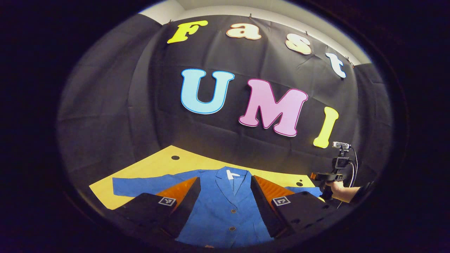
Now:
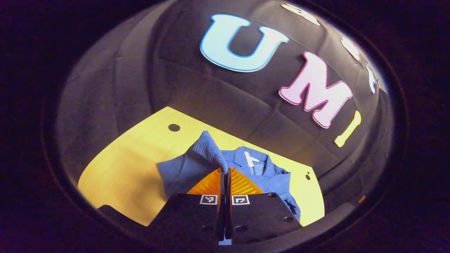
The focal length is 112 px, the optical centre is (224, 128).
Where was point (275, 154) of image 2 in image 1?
[260, 170]
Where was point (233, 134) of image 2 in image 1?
[219, 159]
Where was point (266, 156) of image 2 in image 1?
[246, 171]
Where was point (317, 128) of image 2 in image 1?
[285, 138]
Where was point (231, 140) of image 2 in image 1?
[218, 164]
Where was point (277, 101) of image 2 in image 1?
[241, 127]
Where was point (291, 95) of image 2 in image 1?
[249, 120]
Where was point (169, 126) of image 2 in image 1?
[172, 157]
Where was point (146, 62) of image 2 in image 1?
[151, 113]
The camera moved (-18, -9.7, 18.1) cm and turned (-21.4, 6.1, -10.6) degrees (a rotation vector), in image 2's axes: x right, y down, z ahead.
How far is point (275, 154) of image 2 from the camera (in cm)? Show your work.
Match in image 1: (260, 170)
Lens distortion: too large to triangulate
Depth by eye ≈ 60.6 cm
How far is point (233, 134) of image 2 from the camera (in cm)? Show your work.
Match in image 1: (219, 159)
Lens distortion: too large to triangulate
Depth by eye ≈ 59.7 cm
